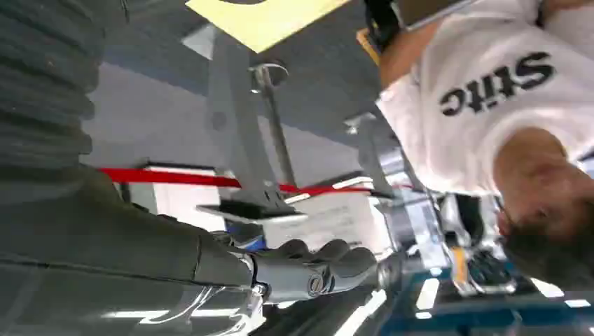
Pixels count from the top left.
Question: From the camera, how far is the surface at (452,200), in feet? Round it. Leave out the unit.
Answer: 5

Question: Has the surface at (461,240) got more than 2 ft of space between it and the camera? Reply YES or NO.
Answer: YES

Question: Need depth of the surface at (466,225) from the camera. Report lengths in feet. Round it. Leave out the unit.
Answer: 5

